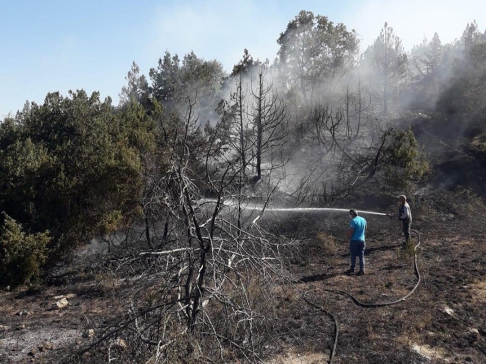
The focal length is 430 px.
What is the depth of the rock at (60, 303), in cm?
862.5
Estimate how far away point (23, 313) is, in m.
8.28
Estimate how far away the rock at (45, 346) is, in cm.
632.0
